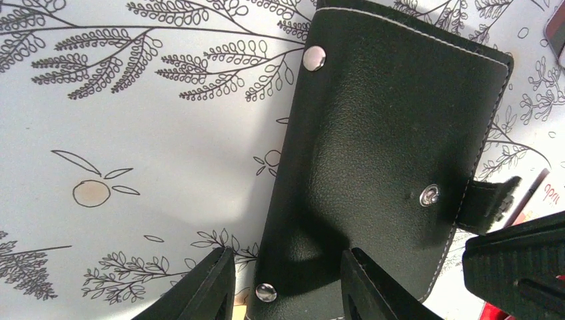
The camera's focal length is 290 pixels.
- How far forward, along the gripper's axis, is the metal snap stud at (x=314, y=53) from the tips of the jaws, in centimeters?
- In the pointing direction, the distance still to close between the jaws and the metal snap stud at (x=314, y=53) is 1.0 cm.
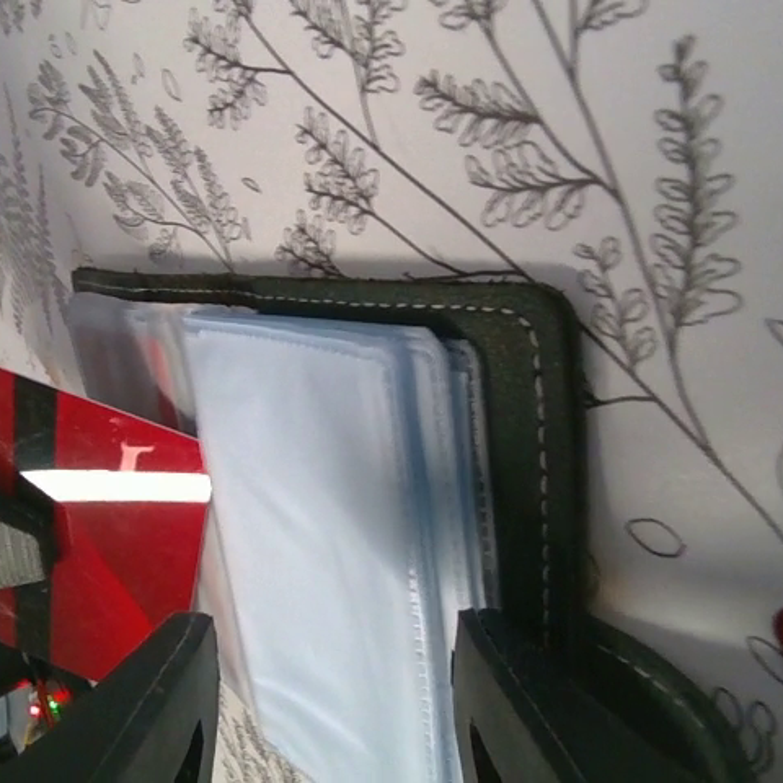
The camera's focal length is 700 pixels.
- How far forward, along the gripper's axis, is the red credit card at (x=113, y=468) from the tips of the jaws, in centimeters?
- In the pointing direction, the distance still to close between the jaws and the red credit card at (x=113, y=468) is 5.7 cm.
